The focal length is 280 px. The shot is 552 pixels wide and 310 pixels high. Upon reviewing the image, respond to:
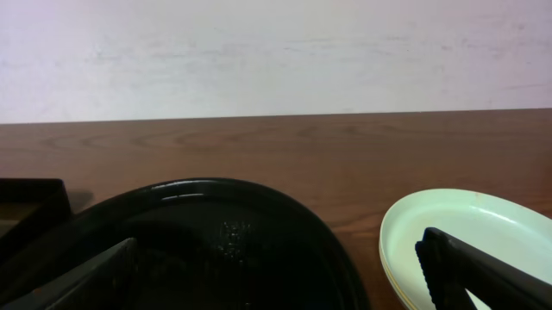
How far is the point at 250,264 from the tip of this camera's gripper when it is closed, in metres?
0.207

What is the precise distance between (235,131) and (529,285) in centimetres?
52.2

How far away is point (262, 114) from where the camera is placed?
614 millimetres

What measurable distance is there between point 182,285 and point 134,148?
0.334m

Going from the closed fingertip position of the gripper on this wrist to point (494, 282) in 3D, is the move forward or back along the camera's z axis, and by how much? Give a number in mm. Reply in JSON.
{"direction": "back", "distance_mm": 31}

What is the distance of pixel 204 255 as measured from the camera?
0.298 metres

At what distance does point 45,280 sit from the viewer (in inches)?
11.06

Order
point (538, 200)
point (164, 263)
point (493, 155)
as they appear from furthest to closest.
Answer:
point (493, 155) → point (538, 200) → point (164, 263)

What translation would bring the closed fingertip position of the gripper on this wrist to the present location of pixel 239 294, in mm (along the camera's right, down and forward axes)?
(-31, 96, 163)

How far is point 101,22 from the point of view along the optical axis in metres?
0.535

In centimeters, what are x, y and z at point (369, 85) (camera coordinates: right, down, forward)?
(19.8, -14.1, 57.5)

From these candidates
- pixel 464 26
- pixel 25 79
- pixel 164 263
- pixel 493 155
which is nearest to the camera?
pixel 164 263

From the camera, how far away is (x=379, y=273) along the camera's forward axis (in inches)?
10.63

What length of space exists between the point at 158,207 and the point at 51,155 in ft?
1.018

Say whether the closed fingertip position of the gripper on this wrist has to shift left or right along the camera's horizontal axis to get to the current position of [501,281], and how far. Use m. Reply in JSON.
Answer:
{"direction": "right", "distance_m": 0.051}

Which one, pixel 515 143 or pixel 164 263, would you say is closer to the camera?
pixel 164 263

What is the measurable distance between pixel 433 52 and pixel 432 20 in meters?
0.059

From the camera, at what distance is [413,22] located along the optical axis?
20.24 inches

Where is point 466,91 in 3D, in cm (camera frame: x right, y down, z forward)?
(39.8, -12.9, 57.3)

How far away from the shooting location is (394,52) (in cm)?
54.2

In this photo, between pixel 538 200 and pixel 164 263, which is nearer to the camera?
pixel 164 263

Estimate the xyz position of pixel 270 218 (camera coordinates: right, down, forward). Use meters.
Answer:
(-0.004, 0.078, 0.339)

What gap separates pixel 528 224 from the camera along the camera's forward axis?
0.283 meters

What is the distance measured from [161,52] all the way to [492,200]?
0.585 metres

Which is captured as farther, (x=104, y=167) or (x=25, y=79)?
(x=25, y=79)

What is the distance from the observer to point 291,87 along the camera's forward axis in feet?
1.907

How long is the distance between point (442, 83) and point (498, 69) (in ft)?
0.343
